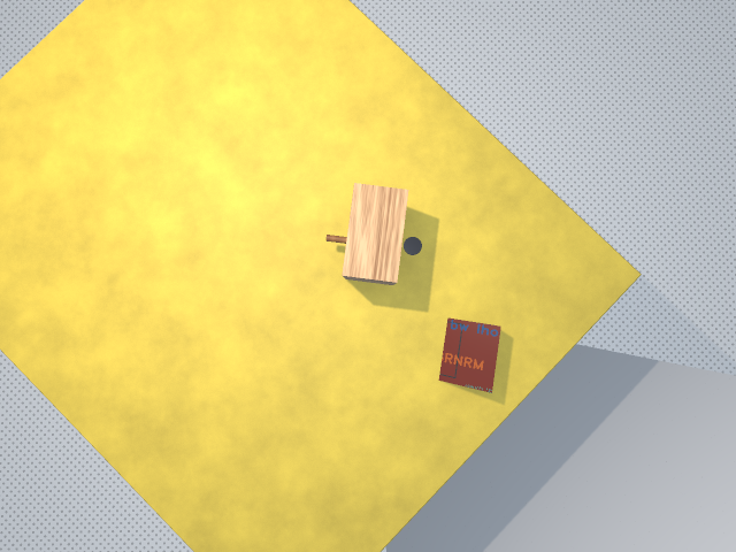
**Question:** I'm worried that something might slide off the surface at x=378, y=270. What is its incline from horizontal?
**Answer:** 0°

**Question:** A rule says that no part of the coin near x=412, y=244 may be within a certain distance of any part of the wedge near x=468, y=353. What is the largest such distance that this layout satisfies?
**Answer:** 94 mm

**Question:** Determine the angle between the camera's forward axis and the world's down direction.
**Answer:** 4°

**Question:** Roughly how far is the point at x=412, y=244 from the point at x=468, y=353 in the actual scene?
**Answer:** 159 mm

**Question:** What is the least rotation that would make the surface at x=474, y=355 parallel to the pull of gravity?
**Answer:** 61°

